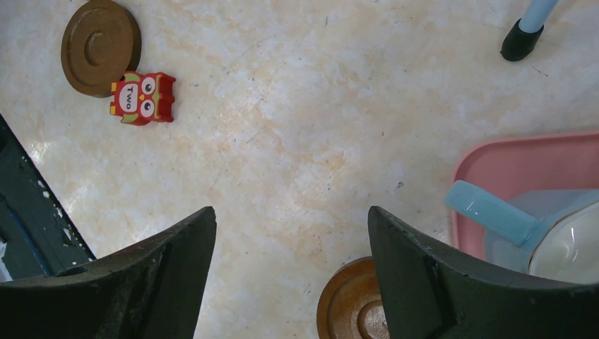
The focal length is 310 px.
If one sentence says the pink tray at (516, 165) is not left of centre and another says the pink tray at (516, 165) is not right of centre, which sentence is wrong, the second or the first?
Options: the second | the first
=> the second
To get the pink tray at (516, 165) out of the picture by the longest sideways route, do I slide it right or left?
Options: right | left
=> left
